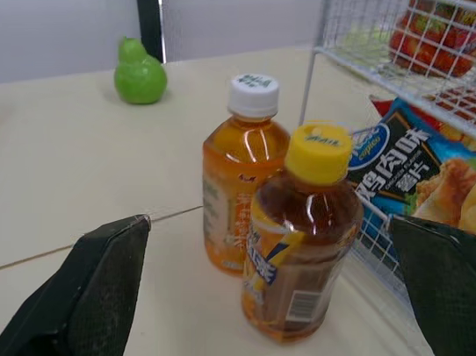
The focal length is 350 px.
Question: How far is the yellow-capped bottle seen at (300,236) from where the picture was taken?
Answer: 17.5 centimeters

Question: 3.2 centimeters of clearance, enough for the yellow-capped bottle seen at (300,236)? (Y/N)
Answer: N

